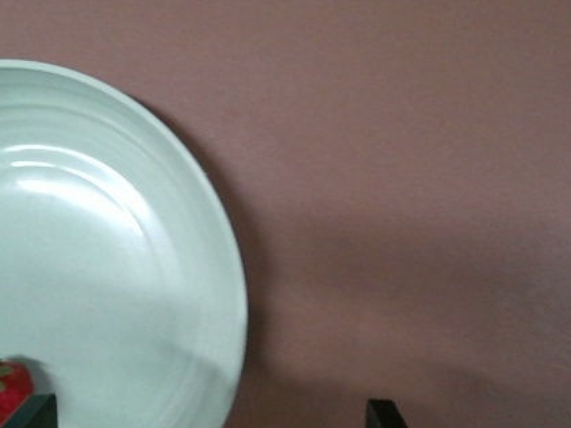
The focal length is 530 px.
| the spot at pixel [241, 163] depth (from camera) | 22.1 cm |
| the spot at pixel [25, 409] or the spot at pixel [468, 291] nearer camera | The spot at pixel [25, 409] |
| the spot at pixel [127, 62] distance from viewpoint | 22.3 cm |
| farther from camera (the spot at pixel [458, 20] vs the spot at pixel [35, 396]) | The spot at pixel [458, 20] |
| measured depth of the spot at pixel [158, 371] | 21.7 cm |
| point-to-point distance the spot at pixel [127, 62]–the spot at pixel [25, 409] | 14.9 cm |
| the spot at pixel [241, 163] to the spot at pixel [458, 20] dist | 10.4 cm |
